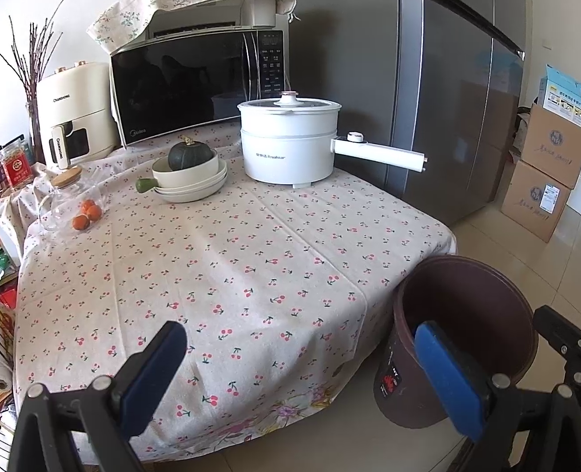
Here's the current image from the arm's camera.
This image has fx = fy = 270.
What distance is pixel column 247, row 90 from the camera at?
25.2 in.

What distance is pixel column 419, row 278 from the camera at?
16.5 in.

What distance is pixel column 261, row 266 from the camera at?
14.9 in.

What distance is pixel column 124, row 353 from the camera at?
10.4 in.

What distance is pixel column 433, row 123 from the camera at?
22.8 in.

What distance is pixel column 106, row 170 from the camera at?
23.2 in.

